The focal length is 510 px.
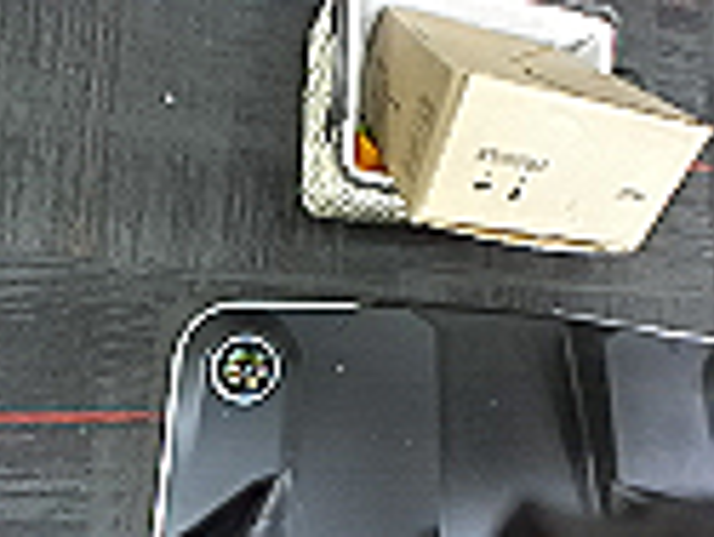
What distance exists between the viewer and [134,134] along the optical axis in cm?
67.1

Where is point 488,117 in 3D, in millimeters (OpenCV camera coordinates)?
(116, -133, 455)

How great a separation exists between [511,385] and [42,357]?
0.543 m

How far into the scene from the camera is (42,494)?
58.8 cm

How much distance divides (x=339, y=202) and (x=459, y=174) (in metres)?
0.215

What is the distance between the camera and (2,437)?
1.914 ft

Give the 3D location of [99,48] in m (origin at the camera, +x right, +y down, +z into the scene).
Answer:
(-0.336, -0.287, 0.671)

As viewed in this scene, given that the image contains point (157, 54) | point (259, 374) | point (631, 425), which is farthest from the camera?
point (157, 54)

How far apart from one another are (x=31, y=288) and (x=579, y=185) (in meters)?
0.632

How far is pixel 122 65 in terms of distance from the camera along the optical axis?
67.8 centimetres

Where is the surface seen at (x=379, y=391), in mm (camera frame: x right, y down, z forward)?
(20, 108, 446)

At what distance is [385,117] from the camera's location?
0.616 metres

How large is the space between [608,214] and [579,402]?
0.201 metres

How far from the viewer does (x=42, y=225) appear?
0.625 meters

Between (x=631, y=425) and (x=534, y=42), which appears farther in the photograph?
(x=534, y=42)

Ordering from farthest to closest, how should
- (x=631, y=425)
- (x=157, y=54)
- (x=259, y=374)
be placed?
(x=157, y=54) > (x=631, y=425) > (x=259, y=374)

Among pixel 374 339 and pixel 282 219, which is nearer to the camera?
pixel 374 339

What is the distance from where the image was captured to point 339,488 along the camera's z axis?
0.413 meters

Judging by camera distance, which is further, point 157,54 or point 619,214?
point 157,54

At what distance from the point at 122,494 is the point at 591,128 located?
0.661 m

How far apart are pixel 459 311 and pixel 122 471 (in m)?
0.451

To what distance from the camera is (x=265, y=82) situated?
73.6 centimetres

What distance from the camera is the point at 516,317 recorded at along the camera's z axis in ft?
1.857
